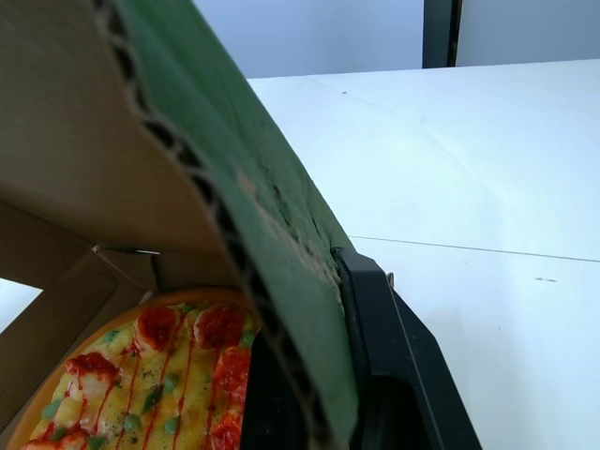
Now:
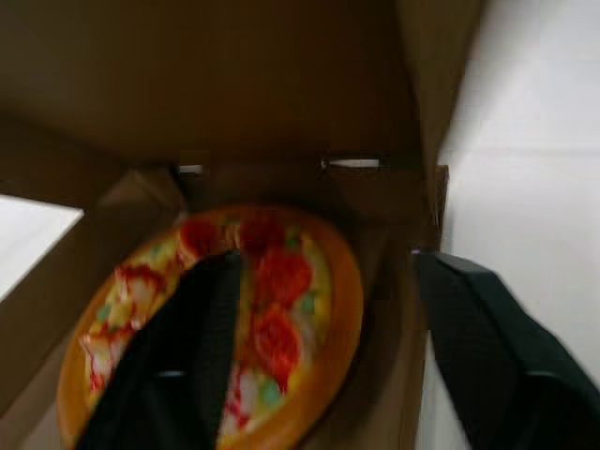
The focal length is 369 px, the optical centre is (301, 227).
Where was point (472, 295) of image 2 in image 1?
on the gripper
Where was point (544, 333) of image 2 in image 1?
on the gripper
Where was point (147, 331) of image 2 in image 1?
on the gripper
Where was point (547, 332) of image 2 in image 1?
on the gripper
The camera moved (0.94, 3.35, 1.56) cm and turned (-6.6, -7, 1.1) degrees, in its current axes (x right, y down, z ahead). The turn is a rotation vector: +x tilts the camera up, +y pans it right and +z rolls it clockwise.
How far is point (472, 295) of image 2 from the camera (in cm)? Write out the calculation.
In image 1: it moves with the camera, so can't triangulate
Depth ≈ 7.1 cm
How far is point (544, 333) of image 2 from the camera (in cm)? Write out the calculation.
In image 1: it moves with the camera, so can't triangulate
Depth ≈ 6.4 cm
